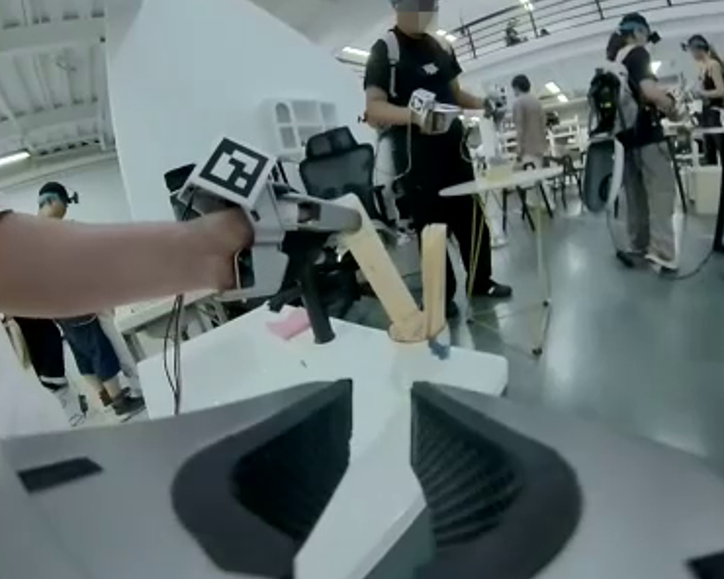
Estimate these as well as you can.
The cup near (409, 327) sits 1.2ft from the camera.
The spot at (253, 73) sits 8.7ft from the camera.
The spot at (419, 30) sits 3.3ft from the camera.
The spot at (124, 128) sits 4.6ft from the camera.
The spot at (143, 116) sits 4.9ft from the camera.
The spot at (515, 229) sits 8.7ft from the camera.
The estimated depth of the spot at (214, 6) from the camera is 7.1ft.
